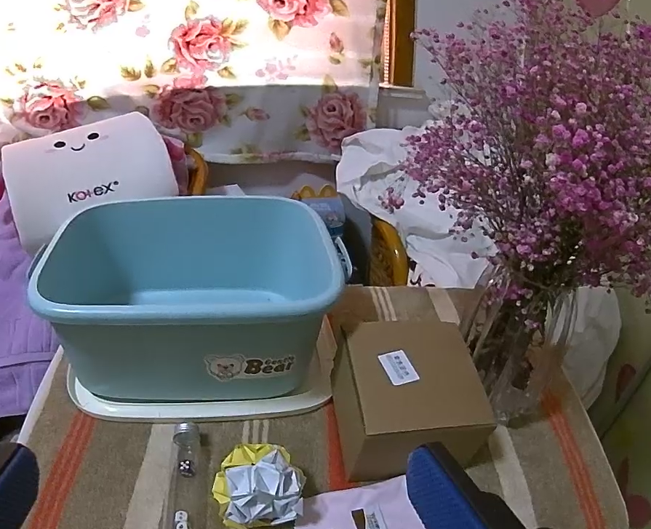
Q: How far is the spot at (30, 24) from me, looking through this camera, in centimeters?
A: Approximately 87.7 cm.
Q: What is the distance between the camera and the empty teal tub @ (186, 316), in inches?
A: I'd say 15.1 in.
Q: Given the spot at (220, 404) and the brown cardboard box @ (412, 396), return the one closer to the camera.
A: The brown cardboard box @ (412, 396) is nearer the lens.
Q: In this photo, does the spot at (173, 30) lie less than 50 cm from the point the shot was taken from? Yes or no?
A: no
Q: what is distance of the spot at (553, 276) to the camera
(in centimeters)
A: The spot at (553, 276) sits about 39.4 cm away.
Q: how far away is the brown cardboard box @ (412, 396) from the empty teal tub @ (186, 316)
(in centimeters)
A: Close to 22.4 cm.
